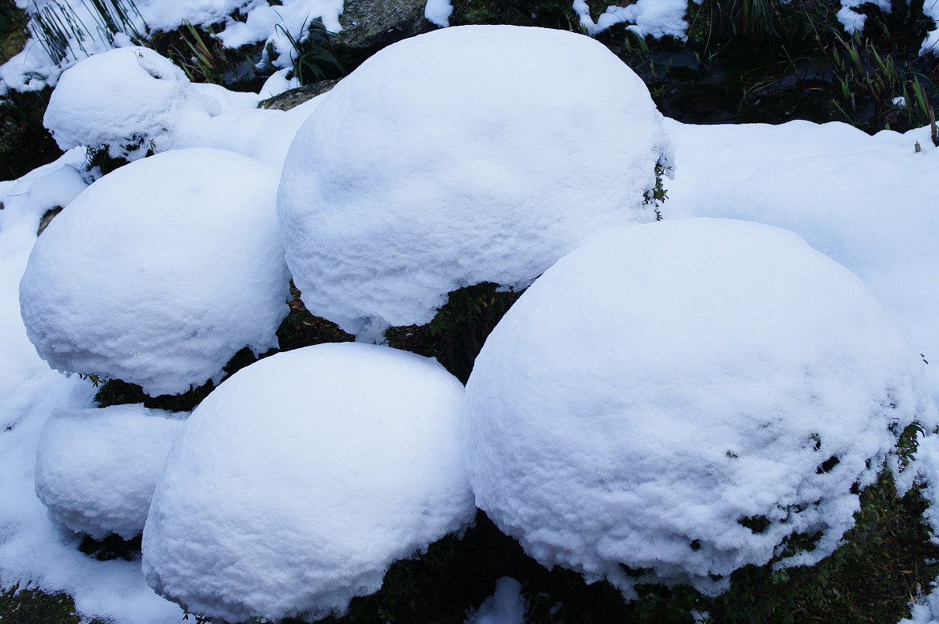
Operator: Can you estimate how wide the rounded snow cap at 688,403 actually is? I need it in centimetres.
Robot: ~80 cm
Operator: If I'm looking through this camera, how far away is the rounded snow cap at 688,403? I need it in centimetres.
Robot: ~126 cm
